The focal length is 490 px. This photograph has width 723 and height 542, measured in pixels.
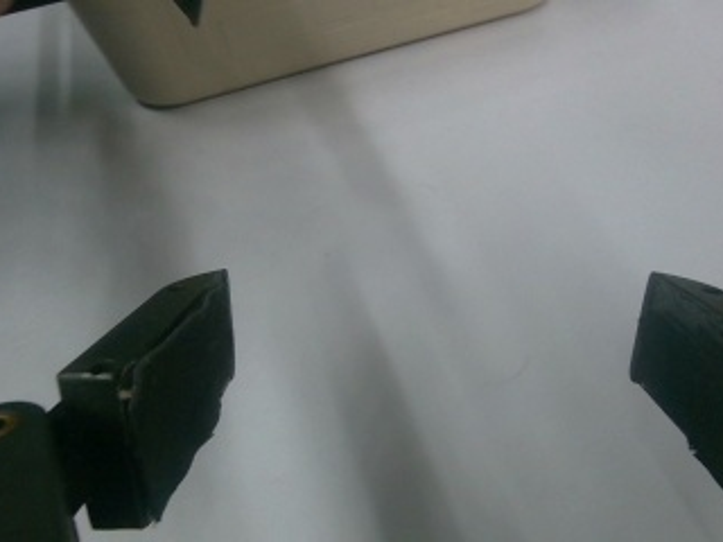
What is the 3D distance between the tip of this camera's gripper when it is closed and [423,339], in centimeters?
6.2

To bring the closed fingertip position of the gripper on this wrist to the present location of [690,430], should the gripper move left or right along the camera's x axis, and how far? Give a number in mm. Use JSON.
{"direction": "right", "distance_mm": 39}

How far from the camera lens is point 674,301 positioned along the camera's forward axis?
79mm

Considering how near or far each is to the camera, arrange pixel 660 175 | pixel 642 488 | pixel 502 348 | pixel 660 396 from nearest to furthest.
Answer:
1. pixel 660 396
2. pixel 642 488
3. pixel 502 348
4. pixel 660 175

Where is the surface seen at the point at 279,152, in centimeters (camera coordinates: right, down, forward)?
(-3.8, -5.5, 23.0)

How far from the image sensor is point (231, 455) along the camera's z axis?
156mm

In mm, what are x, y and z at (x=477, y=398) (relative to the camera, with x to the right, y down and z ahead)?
(38, 41, 157)

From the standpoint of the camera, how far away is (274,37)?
0.773 feet

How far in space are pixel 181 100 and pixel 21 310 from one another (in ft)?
0.40

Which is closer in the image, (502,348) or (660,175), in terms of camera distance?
(502,348)

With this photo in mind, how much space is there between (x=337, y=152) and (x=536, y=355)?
126 mm

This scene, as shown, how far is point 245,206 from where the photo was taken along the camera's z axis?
214 millimetres

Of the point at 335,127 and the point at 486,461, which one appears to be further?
the point at 335,127

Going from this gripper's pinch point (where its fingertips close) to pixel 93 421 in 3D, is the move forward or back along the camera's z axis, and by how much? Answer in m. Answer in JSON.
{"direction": "back", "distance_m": 0.049}

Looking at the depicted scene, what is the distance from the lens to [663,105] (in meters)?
0.22

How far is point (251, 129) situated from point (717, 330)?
21.5 centimetres

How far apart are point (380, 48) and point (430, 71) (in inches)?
1.20

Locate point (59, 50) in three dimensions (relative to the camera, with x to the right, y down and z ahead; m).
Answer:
(-0.178, -0.131, 0.297)

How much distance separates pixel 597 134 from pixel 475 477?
0.16 metres

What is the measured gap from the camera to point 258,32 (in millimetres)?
232

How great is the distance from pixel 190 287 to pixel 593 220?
0.534 feet

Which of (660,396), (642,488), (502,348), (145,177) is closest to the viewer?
(660,396)

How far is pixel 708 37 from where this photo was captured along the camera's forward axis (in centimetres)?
24.8

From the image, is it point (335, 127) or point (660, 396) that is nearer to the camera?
point (660, 396)

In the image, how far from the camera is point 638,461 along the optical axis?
141mm

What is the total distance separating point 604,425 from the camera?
14.8cm

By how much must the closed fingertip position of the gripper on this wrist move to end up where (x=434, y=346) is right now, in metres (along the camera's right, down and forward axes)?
(0.012, 0.020, 0.057)
